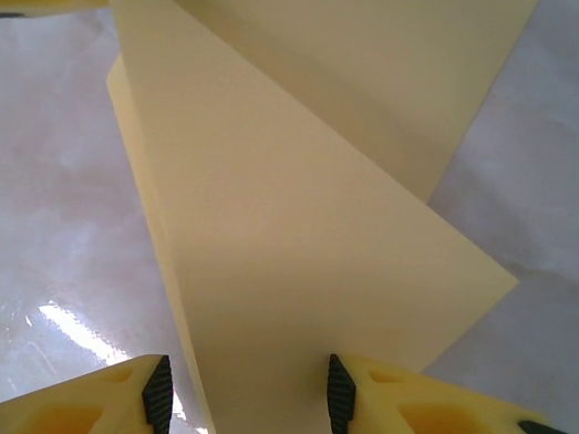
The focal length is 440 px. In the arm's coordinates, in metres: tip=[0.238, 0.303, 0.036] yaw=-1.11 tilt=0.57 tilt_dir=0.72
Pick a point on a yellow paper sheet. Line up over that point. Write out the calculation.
Yellow paper sheet: at (298, 256)
Spot straight below the gripper: (263, 353)
Offset right in the picture ≈ 0.009 m
Offset up in the picture ≈ 0.026 m
Picture right, in the arm's axes = (cos(yaw), sin(yaw)) = (cos(-1.11), sin(-1.11)) = (0.445, -0.896)
Picture up, in the arm's axes = (-sin(yaw), cos(yaw)) = (0.896, 0.445)
Move = offset right × picture right + offset up × picture up = 0.009 × (0.445, -0.896) + 0.026 × (0.896, 0.445) = (0.027, 0.004) m
New position = tip + move = (0.238, 0.303) + (0.027, 0.004) = (0.265, 0.307) m
Distance to move = √(0.027² + 0.004²) = 0.027 m
Lined up to begin with (within 0.02 m)? 0.027 ≥ 0.02, so no
